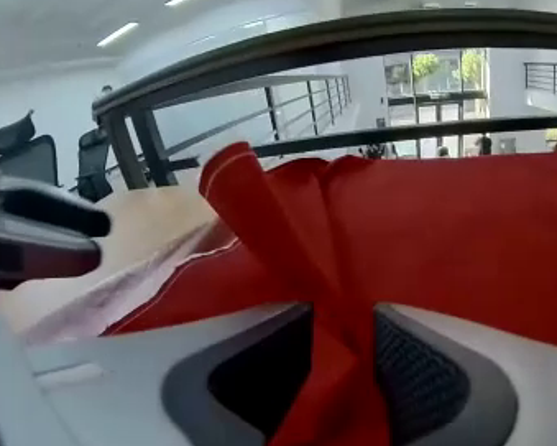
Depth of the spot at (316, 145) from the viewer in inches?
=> roughly 21in
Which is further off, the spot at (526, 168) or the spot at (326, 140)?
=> the spot at (326, 140)
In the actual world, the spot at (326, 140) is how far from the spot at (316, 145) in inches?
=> roughly 1in
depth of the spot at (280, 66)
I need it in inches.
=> roughly 17in
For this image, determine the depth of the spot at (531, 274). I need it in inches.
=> roughly 5in
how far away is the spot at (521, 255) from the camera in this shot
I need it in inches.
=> roughly 6in
